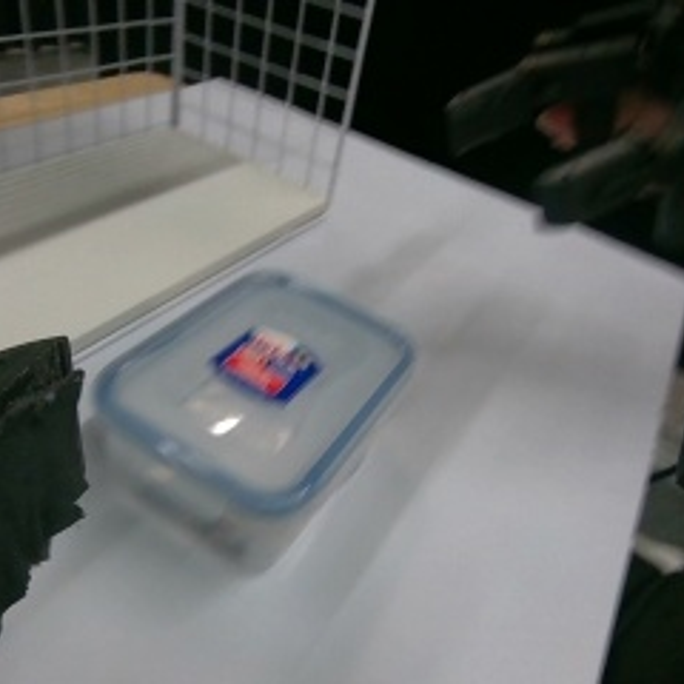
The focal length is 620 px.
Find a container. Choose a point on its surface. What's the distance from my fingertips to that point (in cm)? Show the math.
Where the fingertips would meet: pixel (374, 383), depth ≈ 11.4 cm
Container: pixel (243, 400), depth ≈ 23.1 cm
Ahead = object depth - fingertip depth = 23.1 - 11.4 = 11.7 cm
Right of the fingertips ≈ -3.9 cm
Down from the fingertips ≈ 1.4 cm
Distance = √(ahead² + right² + down²) = √(11.7² + (-3.9)² + 1.4²) = 12.4 cm
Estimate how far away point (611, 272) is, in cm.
49.0
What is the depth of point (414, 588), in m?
0.241
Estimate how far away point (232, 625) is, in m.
0.217
